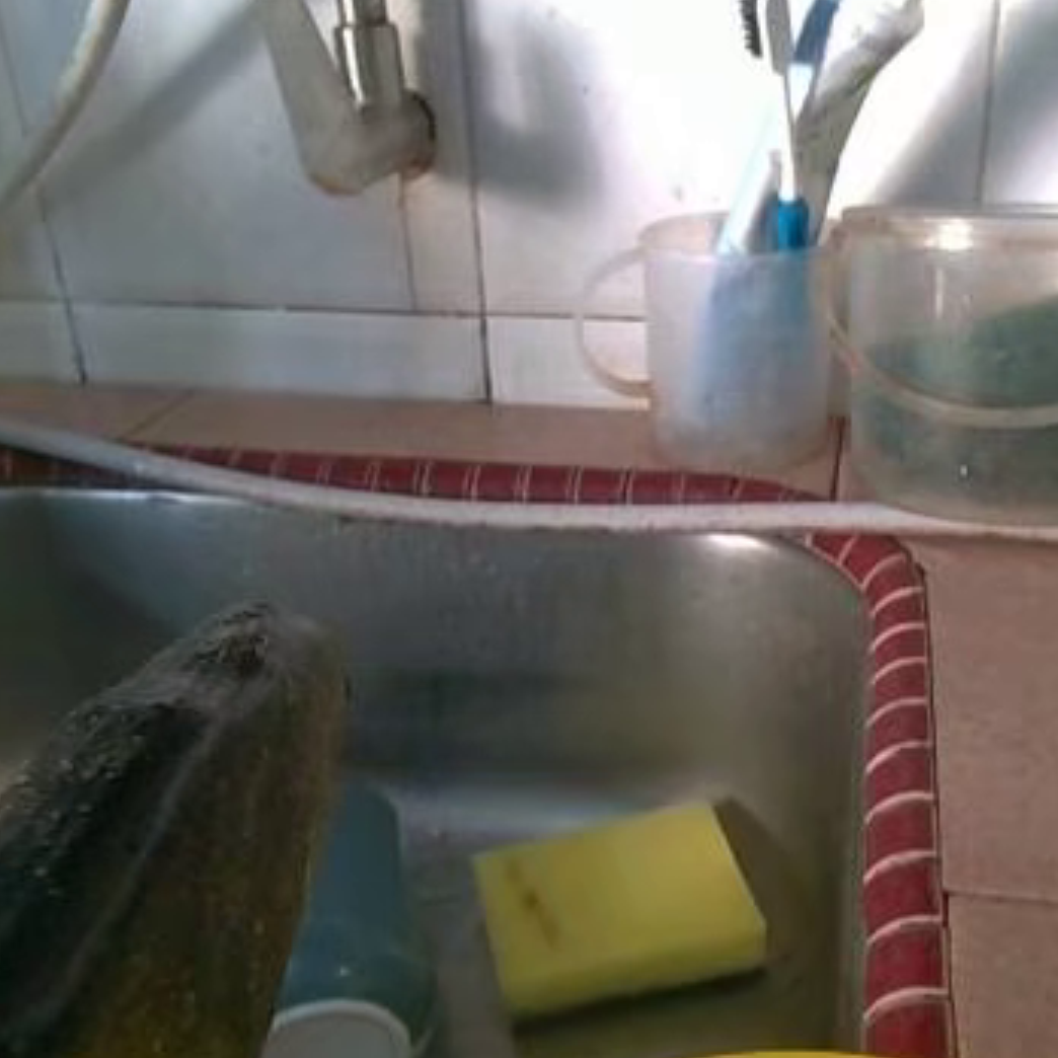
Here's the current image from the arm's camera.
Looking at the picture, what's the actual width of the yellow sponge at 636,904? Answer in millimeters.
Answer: 91 millimeters
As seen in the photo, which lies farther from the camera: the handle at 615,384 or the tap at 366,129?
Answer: the handle
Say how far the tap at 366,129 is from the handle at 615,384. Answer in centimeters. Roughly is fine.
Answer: 14 centimeters
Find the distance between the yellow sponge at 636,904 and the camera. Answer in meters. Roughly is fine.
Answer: 0.43 meters
